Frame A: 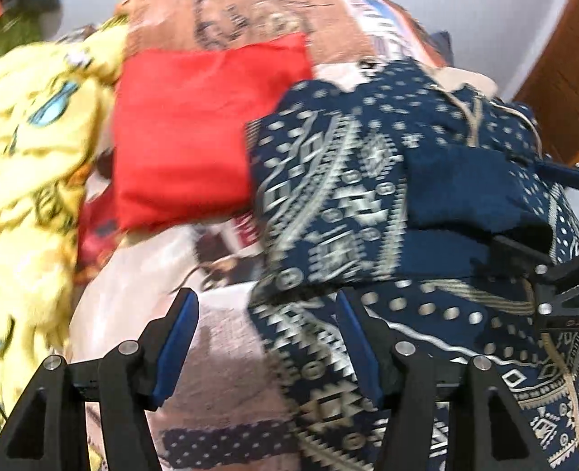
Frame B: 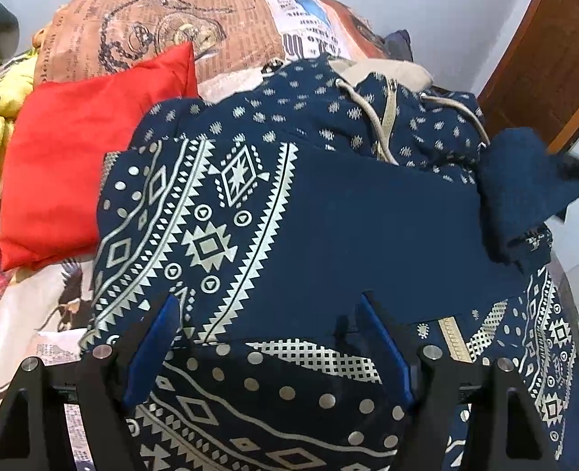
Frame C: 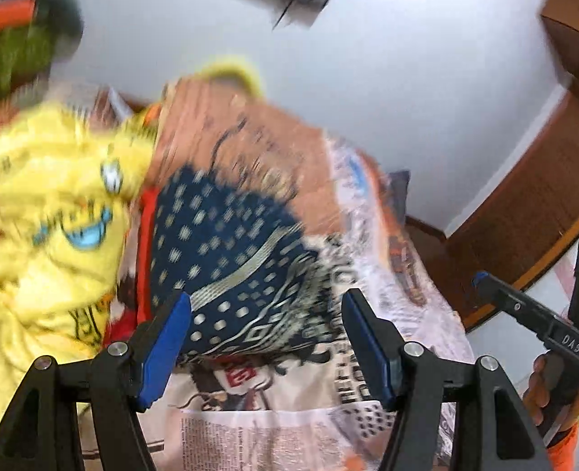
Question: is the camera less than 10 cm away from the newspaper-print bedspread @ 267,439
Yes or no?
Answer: No

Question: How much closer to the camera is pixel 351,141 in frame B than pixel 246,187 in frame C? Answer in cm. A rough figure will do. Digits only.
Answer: 33

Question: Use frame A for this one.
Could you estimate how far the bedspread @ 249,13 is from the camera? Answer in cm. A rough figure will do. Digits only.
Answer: 36

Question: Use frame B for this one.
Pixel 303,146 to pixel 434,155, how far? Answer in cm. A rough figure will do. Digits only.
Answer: 14

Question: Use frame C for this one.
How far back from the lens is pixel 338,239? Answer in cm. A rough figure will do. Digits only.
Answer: 54

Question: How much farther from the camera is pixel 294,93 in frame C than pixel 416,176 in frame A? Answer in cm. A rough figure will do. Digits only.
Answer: 108

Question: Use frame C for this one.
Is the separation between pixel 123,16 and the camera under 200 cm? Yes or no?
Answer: Yes

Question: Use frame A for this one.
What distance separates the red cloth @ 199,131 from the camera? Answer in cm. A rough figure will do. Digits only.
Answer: 23

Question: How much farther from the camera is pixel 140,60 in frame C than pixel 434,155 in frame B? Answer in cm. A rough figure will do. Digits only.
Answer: 78

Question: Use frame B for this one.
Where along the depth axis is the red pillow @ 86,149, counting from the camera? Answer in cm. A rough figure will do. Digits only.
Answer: 21

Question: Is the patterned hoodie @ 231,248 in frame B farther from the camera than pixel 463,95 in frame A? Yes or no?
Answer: No

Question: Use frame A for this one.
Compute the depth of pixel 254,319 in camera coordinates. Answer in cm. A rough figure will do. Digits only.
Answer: 18

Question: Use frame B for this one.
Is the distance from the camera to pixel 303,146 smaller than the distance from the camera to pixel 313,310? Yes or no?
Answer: No

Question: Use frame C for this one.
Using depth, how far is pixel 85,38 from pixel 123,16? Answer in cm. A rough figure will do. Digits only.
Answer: 24

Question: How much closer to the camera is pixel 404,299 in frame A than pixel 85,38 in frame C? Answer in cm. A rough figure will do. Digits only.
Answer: 66

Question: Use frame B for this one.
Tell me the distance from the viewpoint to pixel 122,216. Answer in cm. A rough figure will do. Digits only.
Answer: 17

